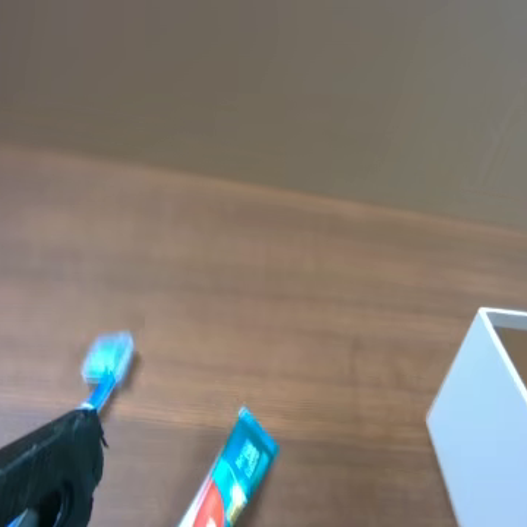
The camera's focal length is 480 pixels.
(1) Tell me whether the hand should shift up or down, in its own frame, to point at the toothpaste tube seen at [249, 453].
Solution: down
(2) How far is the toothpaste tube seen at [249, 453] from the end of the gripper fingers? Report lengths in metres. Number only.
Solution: 0.188
